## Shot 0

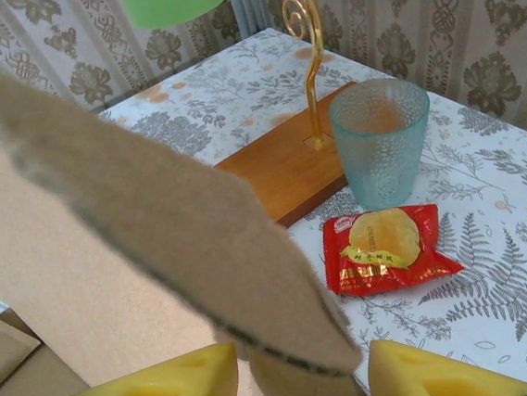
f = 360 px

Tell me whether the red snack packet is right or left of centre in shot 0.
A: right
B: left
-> A
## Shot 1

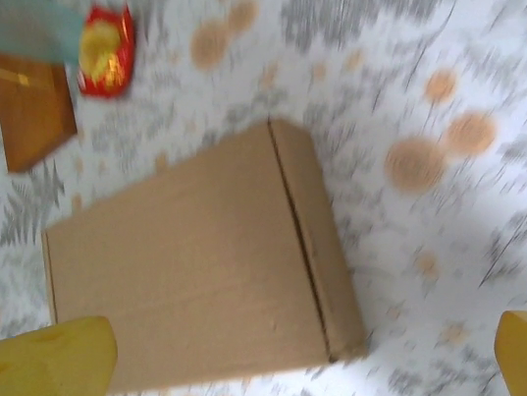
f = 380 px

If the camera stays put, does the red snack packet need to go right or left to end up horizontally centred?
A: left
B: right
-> B
